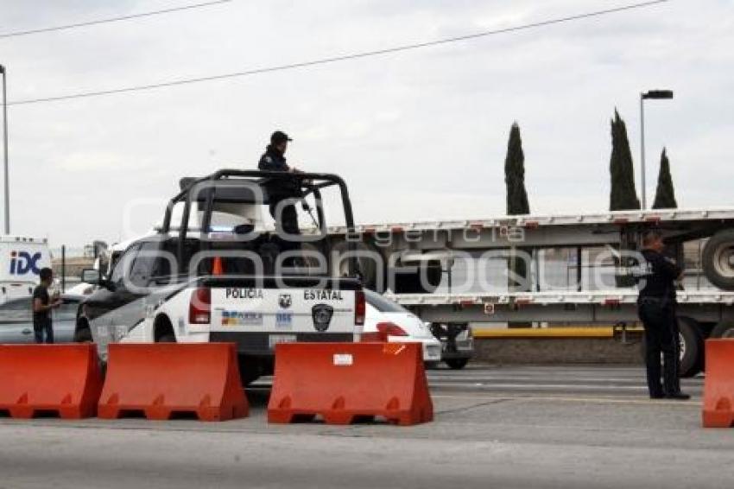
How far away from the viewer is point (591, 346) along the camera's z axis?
26.4m

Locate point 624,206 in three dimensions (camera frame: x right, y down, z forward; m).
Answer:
(9.39, -1.40, 45.25)

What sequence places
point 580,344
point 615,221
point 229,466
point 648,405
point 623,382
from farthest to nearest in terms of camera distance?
point 580,344
point 615,221
point 623,382
point 648,405
point 229,466

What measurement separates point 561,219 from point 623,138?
24647 mm

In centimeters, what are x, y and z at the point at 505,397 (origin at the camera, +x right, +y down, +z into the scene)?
(164, 182, 1473)

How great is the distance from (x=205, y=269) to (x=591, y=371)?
9.86 meters

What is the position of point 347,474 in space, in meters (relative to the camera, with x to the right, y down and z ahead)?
(-0.15, 1.73, 9.34)

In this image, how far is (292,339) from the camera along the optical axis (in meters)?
13.6

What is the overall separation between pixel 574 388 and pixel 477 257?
300 inches

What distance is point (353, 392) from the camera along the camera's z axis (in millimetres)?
12180

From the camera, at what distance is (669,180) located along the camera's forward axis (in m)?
50.8

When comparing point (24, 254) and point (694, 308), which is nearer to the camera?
point (694, 308)

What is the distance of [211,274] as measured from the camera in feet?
46.9

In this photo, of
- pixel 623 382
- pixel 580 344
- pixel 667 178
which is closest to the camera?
pixel 623 382

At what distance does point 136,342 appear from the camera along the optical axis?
14.2m

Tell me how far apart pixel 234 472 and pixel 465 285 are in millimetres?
14706

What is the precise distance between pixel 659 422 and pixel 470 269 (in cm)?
1218

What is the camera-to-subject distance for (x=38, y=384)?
44.9 feet

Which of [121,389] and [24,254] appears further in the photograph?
[24,254]

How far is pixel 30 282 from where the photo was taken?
2962 centimetres

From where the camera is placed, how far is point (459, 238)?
23.7m

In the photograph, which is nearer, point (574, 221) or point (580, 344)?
point (574, 221)

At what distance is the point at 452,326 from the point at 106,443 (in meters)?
13.6
